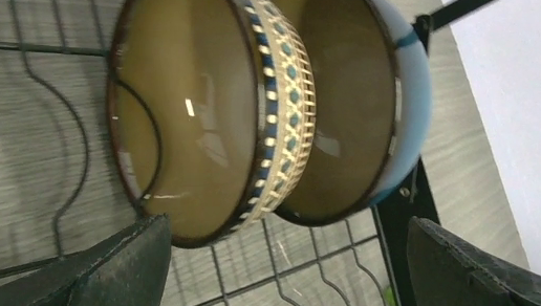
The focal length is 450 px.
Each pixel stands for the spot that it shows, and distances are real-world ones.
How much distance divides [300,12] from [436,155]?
28.5 centimetres

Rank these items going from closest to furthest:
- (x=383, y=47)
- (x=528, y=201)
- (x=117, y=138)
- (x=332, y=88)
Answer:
(x=383, y=47) → (x=332, y=88) → (x=117, y=138) → (x=528, y=201)

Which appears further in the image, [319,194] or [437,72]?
[437,72]

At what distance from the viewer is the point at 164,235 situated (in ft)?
0.473

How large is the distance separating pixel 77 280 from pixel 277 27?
103 millimetres

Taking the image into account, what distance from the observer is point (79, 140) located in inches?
8.68

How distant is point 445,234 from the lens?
119 mm

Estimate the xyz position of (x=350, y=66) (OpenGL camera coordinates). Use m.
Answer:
(0.035, 0.037, -0.196)

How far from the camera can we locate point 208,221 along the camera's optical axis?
0.172m

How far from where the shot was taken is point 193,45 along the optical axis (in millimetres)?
199

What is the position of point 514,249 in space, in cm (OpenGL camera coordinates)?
(29.0, -11.5, -51.6)

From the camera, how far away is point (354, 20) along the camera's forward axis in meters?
0.192

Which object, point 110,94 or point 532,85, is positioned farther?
point 532,85

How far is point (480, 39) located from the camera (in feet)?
1.813

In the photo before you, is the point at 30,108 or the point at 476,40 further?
the point at 476,40

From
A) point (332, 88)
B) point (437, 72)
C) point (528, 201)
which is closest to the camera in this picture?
point (332, 88)

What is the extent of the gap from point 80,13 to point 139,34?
0.053m

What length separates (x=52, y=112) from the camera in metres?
0.216

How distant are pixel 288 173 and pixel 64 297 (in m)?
0.093

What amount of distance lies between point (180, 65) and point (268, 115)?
8.0 centimetres

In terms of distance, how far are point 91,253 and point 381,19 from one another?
5.36 inches

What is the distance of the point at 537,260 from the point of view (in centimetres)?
54.3

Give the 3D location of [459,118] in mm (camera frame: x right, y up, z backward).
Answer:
(216, 39, -506)
